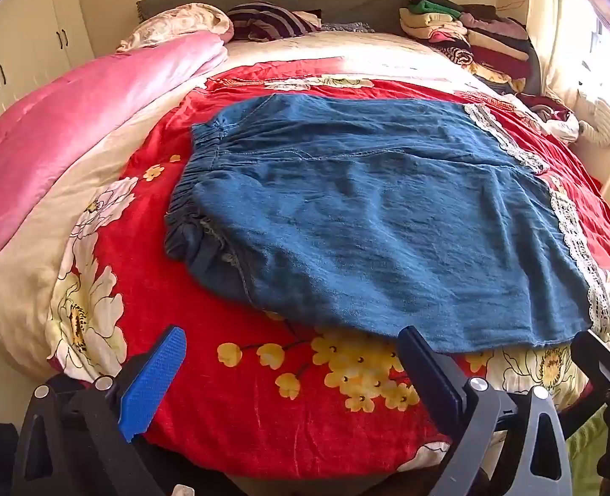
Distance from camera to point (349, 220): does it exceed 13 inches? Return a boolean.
False
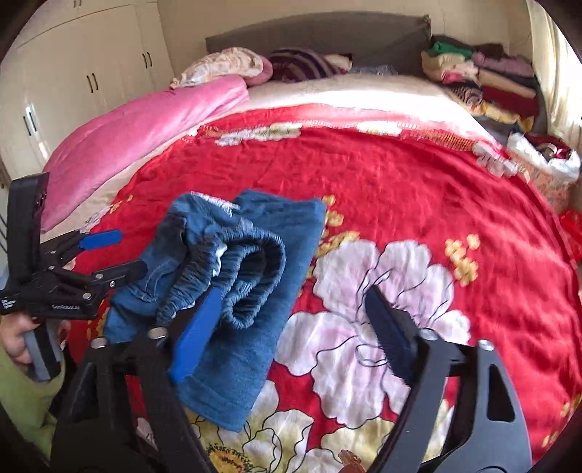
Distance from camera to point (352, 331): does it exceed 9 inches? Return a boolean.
False
